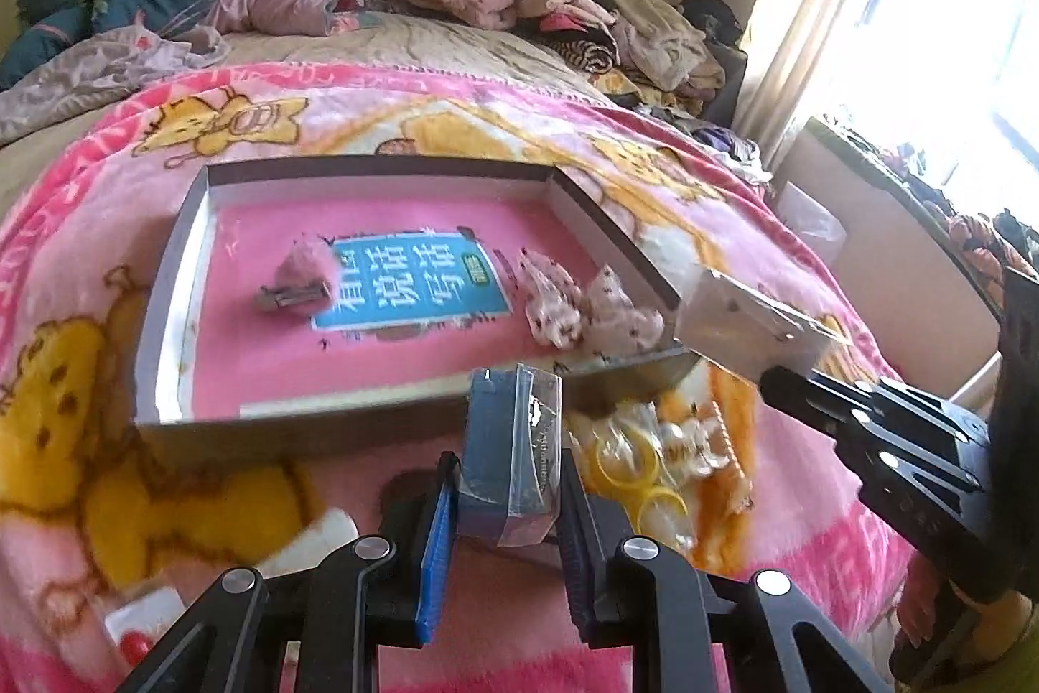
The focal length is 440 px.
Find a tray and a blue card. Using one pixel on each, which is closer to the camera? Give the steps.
Tray: pixel (166, 332), depth ≈ 17.3 cm
Blue card: pixel (508, 447), depth ≈ 10.5 cm
Comparison: 10.5 < 17.3
Closer: blue card
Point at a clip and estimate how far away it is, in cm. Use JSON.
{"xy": [292, 295], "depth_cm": 21.4}
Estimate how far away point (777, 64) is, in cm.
122.2
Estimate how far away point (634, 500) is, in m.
0.204
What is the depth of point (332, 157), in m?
0.293
